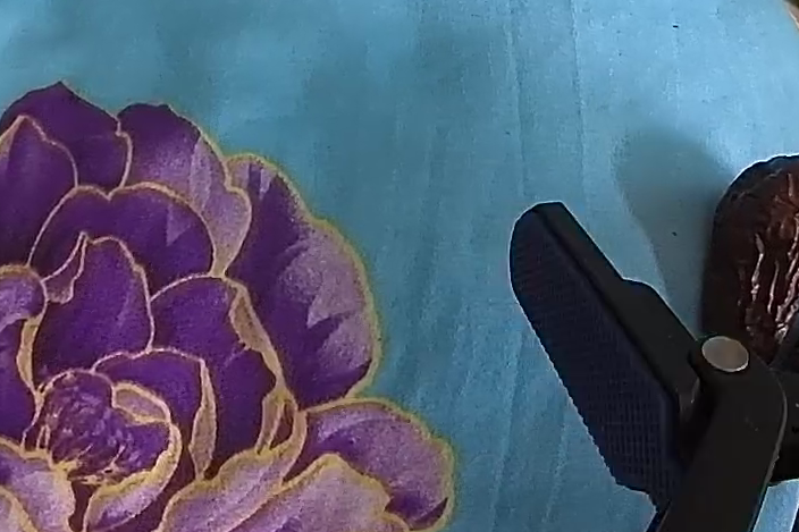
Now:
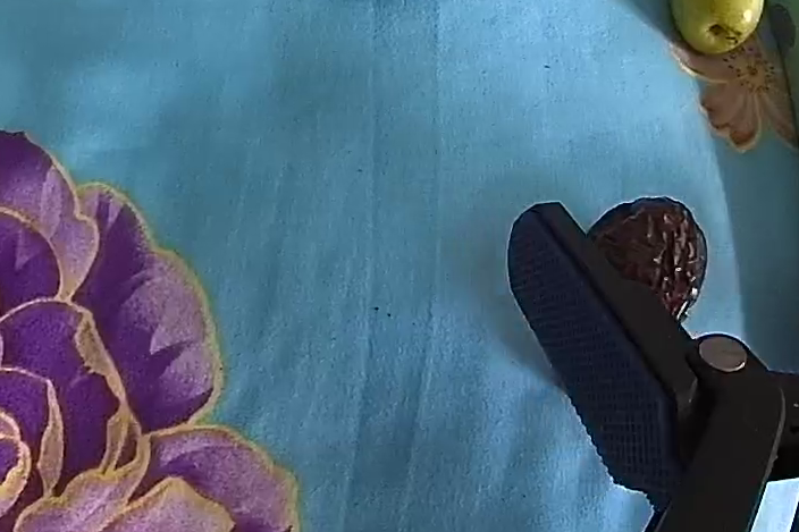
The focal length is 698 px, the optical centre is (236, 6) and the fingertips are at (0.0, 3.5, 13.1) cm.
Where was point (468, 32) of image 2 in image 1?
out of view
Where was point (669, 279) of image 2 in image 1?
out of view
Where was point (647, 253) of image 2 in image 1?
[788, 211]
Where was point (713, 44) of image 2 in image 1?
out of view
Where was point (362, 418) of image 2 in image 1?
[518, 384]
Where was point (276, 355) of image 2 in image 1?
[434, 323]
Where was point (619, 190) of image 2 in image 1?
[750, 149]
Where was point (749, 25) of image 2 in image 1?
out of view
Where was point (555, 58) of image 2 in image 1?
[683, 18]
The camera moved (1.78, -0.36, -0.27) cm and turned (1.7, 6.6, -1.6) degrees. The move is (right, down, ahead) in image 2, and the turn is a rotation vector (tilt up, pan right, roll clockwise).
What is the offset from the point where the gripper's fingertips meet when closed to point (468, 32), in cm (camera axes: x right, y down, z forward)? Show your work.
In image 1: out of view, so can't triangulate
Depth ≈ 21.6 cm
Right of the camera ≈ 7.5 cm
Down from the camera ≈ 0.8 cm
From the fingertips = (right, down, depth) − fingertips = (7.5, 0.8, 21.6) − (0.0, 3.5, 13.1) = (7.5, -2.7, 8.5) cm
Is that point where the fingertips would close? no
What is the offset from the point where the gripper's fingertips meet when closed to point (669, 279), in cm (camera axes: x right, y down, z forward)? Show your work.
In image 1: out of view, so can't triangulate
Depth ≈ 14.1 cm
Right of the camera ≈ 10.9 cm
Down from the camera ≈ 6.9 cm
From the fingertips = (right, down, depth) − fingertips = (10.9, 6.9, 14.1) − (0.0, 3.5, 13.1) = (10.9, 3.4, 1.0) cm
Is that point where the fingertips would close? no
